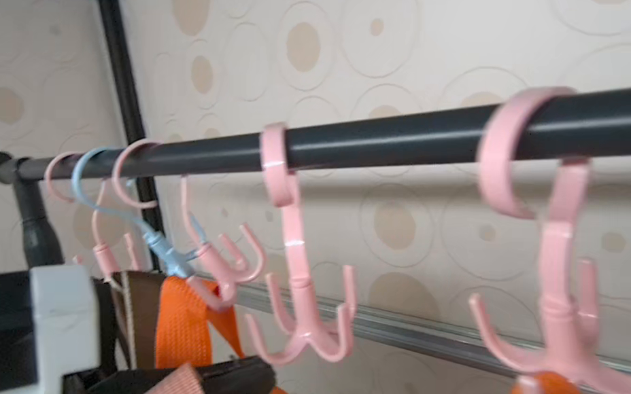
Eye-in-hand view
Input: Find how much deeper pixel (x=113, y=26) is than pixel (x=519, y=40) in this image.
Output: 0.39 meters.
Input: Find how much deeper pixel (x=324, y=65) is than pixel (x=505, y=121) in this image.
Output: 0.45 meters.
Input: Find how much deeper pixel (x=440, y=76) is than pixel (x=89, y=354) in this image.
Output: 0.35 meters.
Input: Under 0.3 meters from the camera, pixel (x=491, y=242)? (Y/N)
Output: N.
